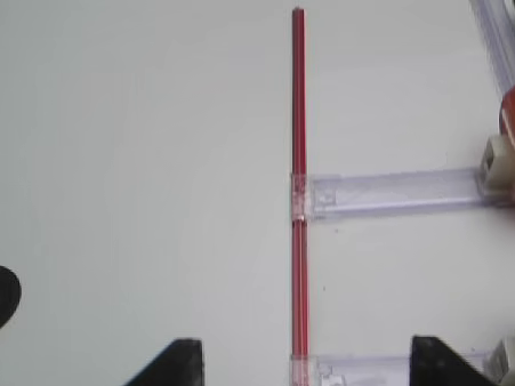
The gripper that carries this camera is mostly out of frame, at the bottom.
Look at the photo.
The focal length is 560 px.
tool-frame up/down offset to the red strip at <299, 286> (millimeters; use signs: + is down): 88
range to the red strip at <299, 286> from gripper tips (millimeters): 248
